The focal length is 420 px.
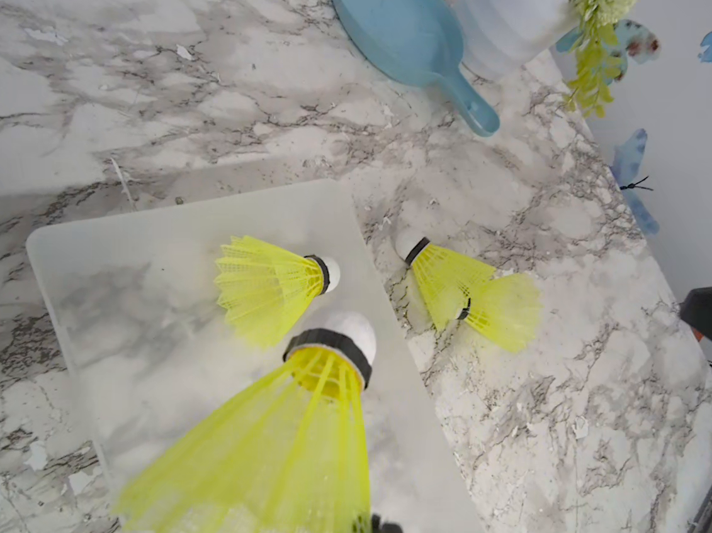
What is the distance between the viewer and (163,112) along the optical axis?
0.30 metres

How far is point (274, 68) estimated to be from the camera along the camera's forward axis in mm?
363

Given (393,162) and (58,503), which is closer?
(58,503)

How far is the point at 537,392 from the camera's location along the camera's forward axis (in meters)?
0.38

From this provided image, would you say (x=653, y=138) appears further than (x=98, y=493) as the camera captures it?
Yes

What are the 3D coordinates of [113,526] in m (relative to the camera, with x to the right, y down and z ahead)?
(-0.123, 0.124, 0.207)

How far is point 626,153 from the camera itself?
0.63m

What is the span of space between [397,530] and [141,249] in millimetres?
228

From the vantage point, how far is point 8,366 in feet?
0.70

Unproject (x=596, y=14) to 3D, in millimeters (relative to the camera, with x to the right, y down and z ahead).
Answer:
(220, -214, 404)

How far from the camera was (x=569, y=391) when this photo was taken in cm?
40.4

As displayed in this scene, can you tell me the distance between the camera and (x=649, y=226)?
2.042 ft

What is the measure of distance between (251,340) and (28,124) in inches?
6.98

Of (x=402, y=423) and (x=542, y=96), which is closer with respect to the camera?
(x=402, y=423)

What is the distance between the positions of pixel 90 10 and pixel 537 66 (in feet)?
1.67

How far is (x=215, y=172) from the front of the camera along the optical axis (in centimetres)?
30.4

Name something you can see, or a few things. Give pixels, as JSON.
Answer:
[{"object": "raised shuttlecock", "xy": [272, 471]}]

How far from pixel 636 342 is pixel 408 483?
35.4 cm
